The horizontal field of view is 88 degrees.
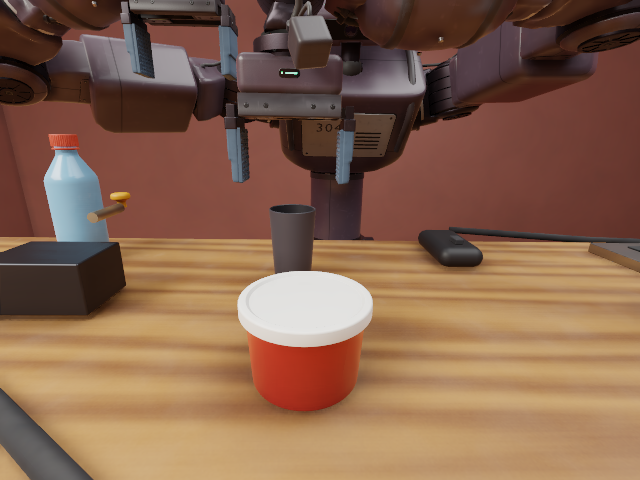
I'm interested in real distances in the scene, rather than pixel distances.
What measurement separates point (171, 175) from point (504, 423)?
2725 mm

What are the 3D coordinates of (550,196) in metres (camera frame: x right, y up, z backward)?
(1.852, 0.349, -2.656)

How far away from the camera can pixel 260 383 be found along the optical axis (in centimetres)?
20.9

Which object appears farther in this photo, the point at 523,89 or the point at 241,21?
the point at 241,21

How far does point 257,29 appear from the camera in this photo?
226.6 centimetres

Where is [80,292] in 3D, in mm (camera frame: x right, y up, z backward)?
(-209, -46, -288)

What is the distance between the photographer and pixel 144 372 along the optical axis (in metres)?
0.23

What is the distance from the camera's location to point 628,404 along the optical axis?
0.699ft

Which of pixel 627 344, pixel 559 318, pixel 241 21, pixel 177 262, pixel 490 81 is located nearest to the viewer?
pixel 627 344

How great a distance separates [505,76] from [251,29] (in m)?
2.27

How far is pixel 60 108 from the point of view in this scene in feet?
7.82

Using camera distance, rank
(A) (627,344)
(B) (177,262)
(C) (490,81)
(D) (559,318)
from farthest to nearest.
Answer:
(C) (490,81) > (B) (177,262) > (D) (559,318) > (A) (627,344)

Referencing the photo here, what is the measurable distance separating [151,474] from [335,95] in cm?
29.9

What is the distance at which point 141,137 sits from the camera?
96.64 inches

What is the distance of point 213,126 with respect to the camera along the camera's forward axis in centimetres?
244.4

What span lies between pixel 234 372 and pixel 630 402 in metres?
0.26

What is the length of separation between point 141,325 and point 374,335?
8.05 inches

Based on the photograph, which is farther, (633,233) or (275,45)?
(633,233)

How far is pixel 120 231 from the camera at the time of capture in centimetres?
266.1

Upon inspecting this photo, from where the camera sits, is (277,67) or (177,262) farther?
(177,262)

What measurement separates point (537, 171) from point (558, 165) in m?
0.16

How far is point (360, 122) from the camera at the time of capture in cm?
70.9

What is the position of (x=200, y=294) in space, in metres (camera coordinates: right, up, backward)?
(-0.127, -0.058, -0.351)
